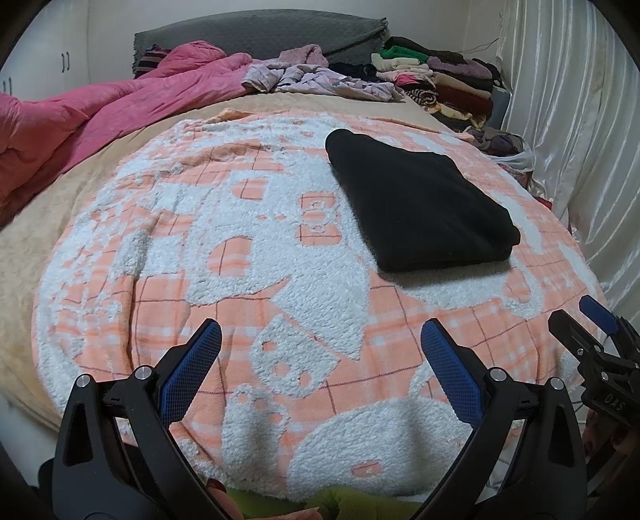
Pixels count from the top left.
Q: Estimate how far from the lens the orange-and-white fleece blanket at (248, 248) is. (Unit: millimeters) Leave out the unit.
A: 240
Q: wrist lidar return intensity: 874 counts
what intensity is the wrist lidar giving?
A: 874 counts
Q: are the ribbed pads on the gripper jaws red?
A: no, they're blue
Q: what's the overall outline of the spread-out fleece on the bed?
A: roughly round
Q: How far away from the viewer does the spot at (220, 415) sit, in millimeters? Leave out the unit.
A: 138
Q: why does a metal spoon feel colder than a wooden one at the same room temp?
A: Metal conducts heat away from your hand faster than wood does.
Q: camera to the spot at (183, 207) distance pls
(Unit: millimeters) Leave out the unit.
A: 280
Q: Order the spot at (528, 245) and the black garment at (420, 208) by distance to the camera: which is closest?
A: black garment at (420, 208)
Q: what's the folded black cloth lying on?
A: the orange and white blanket
